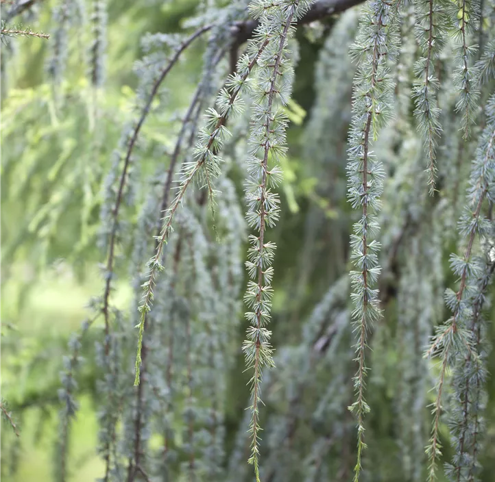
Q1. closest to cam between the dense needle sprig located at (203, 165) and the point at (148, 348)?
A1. the dense needle sprig located at (203, 165)

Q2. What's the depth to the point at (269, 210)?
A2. 877 millimeters

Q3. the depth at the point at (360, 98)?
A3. 890 millimeters

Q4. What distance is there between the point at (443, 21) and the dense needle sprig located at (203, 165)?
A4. 307 millimeters

